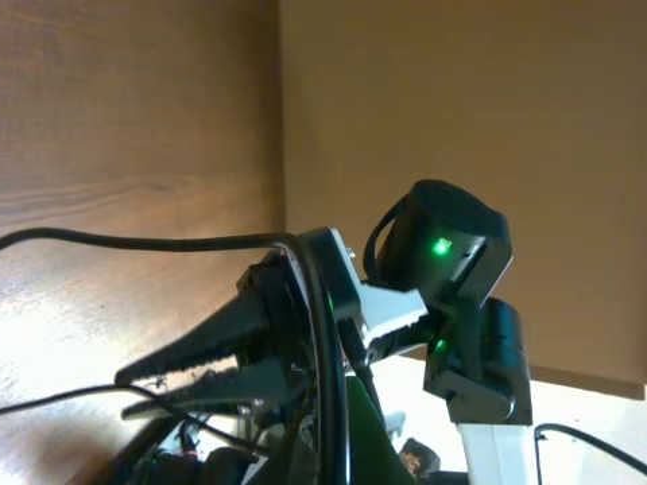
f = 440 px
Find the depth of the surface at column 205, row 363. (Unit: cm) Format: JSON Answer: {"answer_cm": 23.5}
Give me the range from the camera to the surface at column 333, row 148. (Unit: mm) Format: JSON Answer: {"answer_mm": 924}
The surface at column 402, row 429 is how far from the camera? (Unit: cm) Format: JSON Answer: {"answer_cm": 257.3}
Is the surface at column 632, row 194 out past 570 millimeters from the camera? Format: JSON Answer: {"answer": true}
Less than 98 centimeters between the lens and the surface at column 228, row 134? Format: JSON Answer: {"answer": true}
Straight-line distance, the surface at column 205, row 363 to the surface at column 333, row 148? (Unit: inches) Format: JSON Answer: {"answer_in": 29.2}
